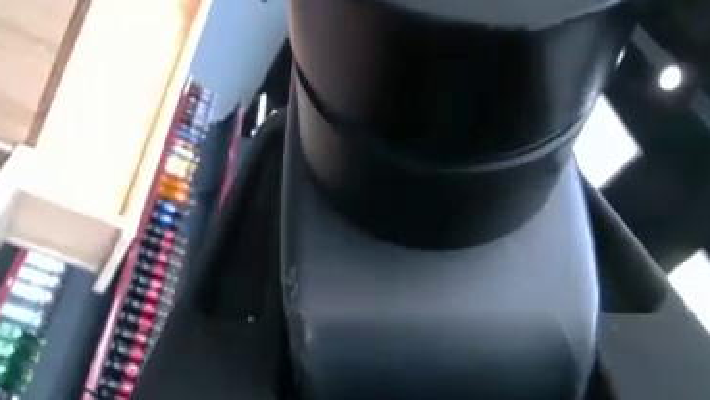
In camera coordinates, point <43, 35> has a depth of 78.5 cm.
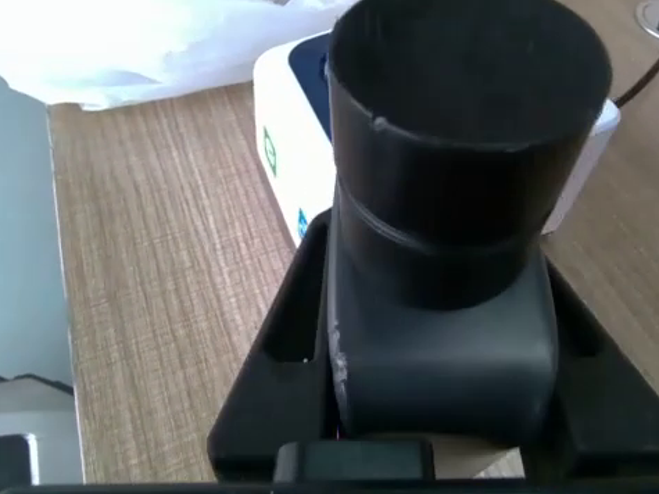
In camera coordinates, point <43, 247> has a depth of 101.2 cm.
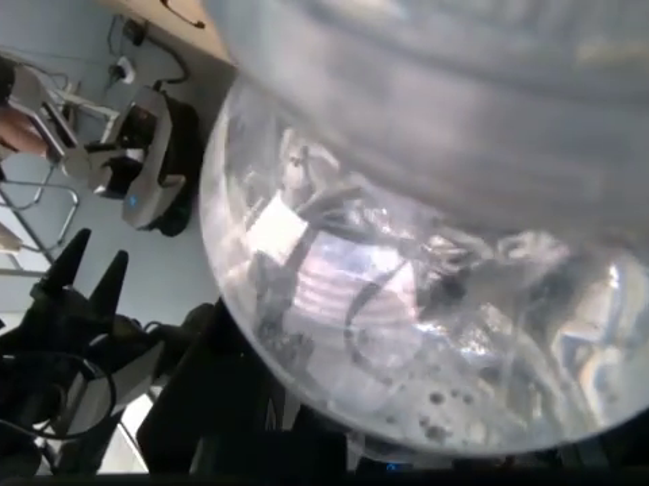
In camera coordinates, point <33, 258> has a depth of 270.6 cm.
